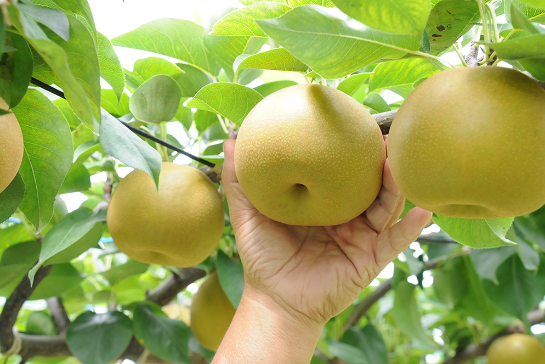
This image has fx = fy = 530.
Input: Looking at the green unripe pear near (310,156), how wide is it? A rough figure will do.
Output: 4 inches
